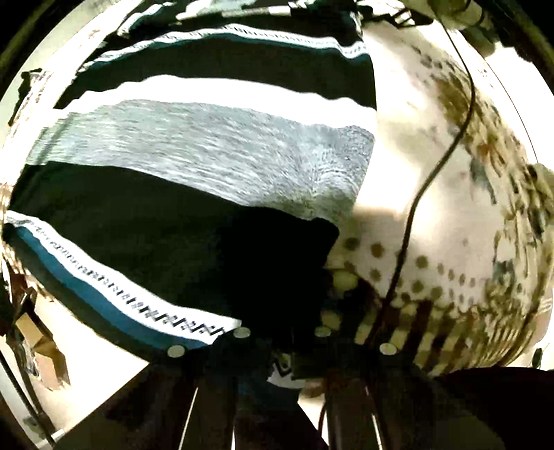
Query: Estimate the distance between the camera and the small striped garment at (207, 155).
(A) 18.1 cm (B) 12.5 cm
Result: B
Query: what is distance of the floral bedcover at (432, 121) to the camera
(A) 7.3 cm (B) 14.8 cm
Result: B
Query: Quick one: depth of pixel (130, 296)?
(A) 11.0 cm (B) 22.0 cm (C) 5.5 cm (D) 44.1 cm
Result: A
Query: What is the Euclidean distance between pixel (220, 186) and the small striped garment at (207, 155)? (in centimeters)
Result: 2.3 cm
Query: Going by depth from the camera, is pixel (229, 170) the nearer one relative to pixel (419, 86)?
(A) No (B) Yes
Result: B
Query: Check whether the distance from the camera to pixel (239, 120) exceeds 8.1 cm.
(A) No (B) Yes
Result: B
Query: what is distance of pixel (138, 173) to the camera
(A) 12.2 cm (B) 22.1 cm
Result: A
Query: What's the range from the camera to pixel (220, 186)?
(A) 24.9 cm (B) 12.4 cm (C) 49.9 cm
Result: B
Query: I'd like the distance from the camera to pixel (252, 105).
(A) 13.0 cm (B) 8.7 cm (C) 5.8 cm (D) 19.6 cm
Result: A
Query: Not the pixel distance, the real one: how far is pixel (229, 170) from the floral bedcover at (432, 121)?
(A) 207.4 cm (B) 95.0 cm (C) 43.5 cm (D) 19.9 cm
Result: D
